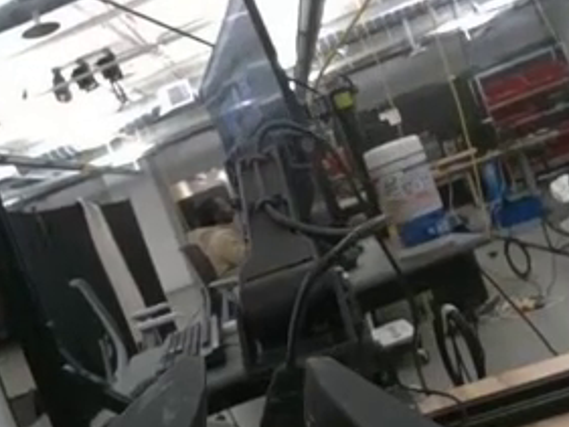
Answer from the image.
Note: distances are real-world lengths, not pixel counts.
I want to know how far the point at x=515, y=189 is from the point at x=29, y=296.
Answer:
Around 5.10 m.
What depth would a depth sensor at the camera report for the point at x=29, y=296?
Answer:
Around 0.77 m.
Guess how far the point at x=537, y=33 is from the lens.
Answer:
Around 5.40 m.
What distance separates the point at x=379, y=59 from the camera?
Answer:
Around 5.43 m.
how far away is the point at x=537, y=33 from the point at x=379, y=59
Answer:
Around 1.17 m.
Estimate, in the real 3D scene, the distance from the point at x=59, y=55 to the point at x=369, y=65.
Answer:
Around 2.47 m.
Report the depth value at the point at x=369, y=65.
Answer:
Around 5.43 m.
